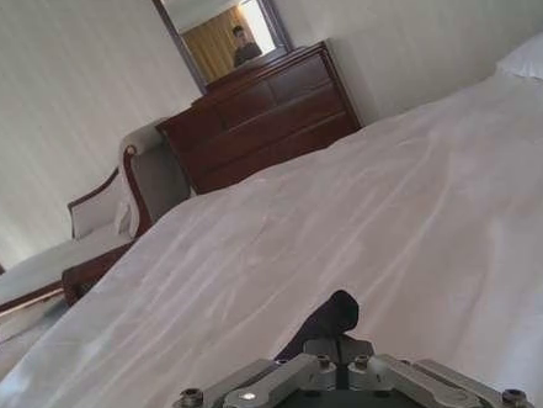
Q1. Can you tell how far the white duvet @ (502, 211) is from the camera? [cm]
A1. 57.6 cm

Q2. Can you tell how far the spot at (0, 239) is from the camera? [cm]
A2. 418.6 cm

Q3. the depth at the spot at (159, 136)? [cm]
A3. 315.3 cm

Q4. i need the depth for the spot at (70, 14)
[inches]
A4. 136.3 in

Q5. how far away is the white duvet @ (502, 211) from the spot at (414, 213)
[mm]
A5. 145 mm

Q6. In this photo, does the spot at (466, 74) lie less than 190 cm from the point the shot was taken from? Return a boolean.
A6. False

